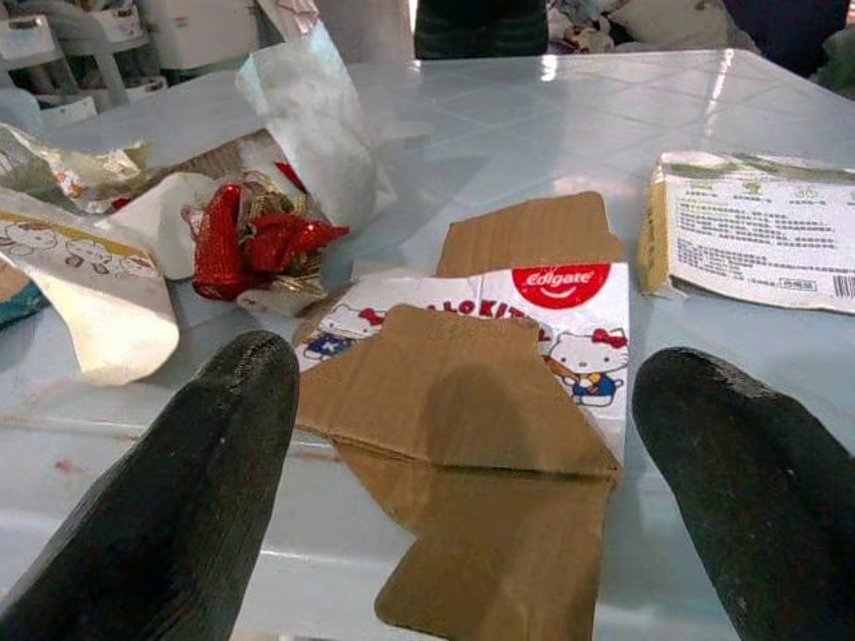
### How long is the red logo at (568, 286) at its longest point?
30mm

